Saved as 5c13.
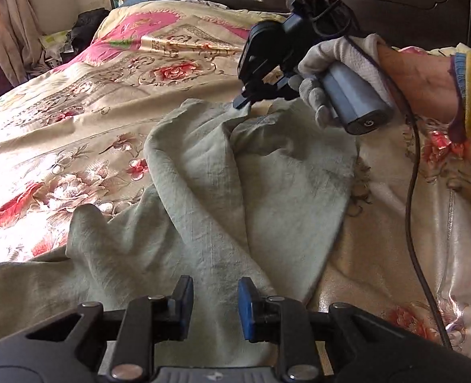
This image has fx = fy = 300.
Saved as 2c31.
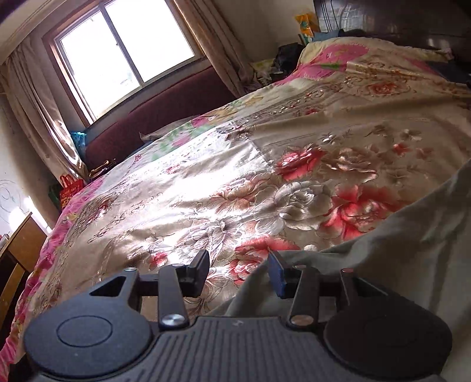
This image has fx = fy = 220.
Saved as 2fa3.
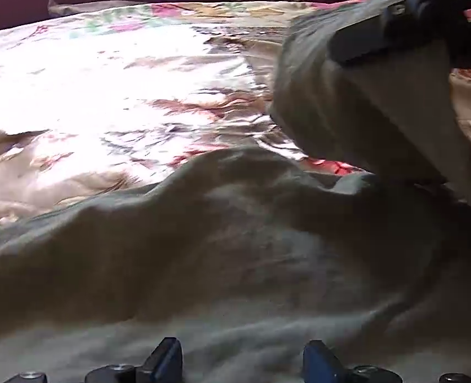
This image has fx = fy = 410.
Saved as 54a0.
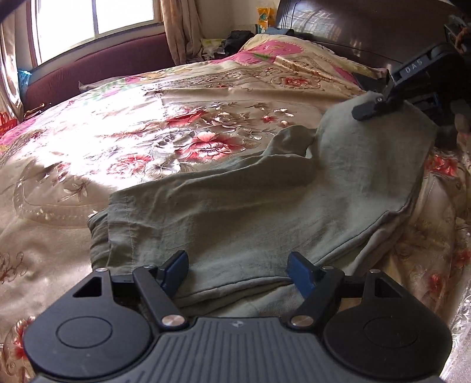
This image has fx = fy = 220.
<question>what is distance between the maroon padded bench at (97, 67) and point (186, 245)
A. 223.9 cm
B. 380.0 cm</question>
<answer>A</answer>
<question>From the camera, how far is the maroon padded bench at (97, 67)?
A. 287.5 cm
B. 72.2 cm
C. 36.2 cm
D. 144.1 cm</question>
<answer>D</answer>
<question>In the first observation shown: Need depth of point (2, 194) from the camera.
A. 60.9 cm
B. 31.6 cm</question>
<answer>B</answer>
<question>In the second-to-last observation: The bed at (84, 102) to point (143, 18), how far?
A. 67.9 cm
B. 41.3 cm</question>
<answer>A</answer>
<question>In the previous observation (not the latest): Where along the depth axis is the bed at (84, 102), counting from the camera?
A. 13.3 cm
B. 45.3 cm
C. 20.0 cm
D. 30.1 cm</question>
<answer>B</answer>
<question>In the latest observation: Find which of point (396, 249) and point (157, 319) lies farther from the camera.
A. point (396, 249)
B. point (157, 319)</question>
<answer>A</answer>
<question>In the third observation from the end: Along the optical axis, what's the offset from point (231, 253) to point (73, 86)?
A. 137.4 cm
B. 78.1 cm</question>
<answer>A</answer>
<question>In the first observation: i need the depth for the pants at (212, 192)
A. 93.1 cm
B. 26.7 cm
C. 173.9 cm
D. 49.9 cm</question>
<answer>B</answer>
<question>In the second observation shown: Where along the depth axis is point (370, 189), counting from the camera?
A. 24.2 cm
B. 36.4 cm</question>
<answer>A</answer>
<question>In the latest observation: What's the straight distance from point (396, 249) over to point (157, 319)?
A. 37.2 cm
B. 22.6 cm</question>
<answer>B</answer>
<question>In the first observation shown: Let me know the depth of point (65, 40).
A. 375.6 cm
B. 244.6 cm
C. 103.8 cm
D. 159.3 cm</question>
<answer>D</answer>
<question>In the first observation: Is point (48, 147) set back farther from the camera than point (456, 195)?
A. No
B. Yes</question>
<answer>B</answer>
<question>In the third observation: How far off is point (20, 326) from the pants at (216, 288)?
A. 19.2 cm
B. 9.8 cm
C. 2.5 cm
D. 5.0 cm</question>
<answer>B</answer>
